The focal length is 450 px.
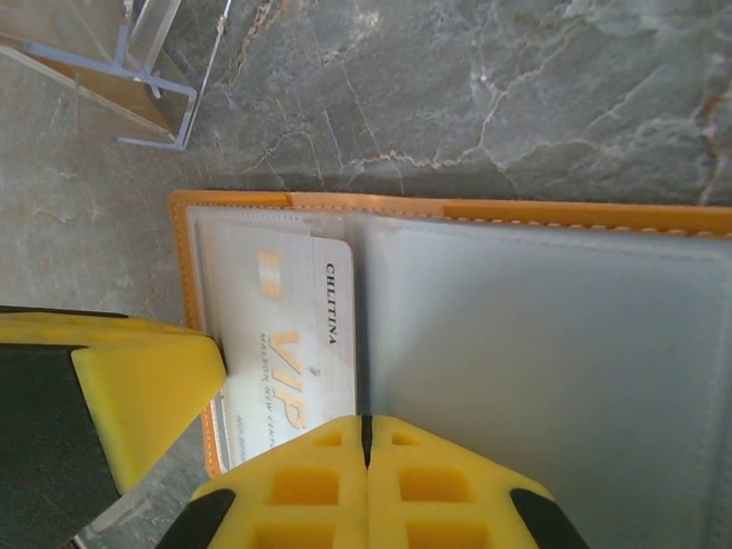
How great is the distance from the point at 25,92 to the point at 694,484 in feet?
0.993

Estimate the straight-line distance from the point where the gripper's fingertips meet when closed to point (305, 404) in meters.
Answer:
0.026

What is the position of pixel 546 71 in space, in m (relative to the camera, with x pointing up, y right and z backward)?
(0.031, 0.027, -0.069)

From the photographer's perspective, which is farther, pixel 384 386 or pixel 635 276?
pixel 384 386

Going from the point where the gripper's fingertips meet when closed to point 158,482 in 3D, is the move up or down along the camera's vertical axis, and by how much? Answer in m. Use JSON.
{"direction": "down", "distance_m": 0.071}

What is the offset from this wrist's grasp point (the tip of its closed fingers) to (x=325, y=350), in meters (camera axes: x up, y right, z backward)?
(0.017, -0.011, -0.011)

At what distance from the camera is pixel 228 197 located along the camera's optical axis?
0.413 ft

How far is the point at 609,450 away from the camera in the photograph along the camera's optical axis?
0.234ft

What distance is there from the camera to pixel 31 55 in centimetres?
10.0

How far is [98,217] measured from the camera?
0.655ft

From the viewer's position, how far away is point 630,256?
0.064 metres

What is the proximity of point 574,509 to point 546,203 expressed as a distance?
5.4 centimetres

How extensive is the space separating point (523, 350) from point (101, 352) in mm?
90

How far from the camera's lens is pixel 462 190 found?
0.082 m

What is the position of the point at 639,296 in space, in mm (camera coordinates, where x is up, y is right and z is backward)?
(-4, 39, -64)

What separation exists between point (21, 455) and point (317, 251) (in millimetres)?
76

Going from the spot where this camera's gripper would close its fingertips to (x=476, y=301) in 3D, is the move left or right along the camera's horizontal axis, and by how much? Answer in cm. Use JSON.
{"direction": "right", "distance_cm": 1.9}

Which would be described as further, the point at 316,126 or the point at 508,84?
the point at 316,126

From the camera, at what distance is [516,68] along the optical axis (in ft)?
0.236

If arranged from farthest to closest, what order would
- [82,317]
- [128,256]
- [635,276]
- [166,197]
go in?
[128,256], [166,197], [82,317], [635,276]

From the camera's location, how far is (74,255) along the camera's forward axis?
23.2 centimetres

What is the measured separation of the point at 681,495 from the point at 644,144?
0.052 meters

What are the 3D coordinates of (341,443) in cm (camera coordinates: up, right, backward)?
(-3.1, -0.5, -7.9)

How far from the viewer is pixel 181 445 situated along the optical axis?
0.636 ft

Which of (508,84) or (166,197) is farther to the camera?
(166,197)

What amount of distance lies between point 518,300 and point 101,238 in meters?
0.196

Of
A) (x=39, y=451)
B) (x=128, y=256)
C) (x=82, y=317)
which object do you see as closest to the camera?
(x=39, y=451)
